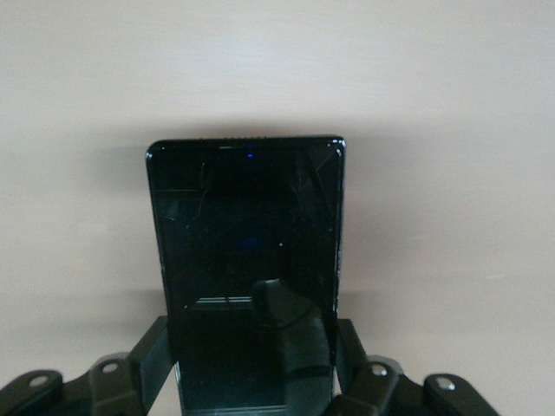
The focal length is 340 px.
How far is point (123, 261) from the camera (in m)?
0.170
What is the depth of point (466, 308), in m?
0.180
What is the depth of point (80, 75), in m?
0.146
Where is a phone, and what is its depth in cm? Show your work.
Position in the image: (247, 208)
Opposite edges: (162, 276), (337, 276)
Size in pixels = 337 - 162 = 175 px
Real size ~ 6.9 cm
Distance from the camera = focal length * real size / size in pixels = 340 * 6.9 / 175 = 13.4 cm
